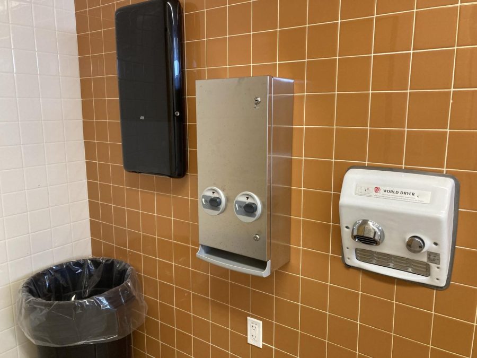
the stainless steel dispenser @ [245, 172] span: 2 feet
true width of the stainless steel dispenser @ [245, 172]: 1 foot
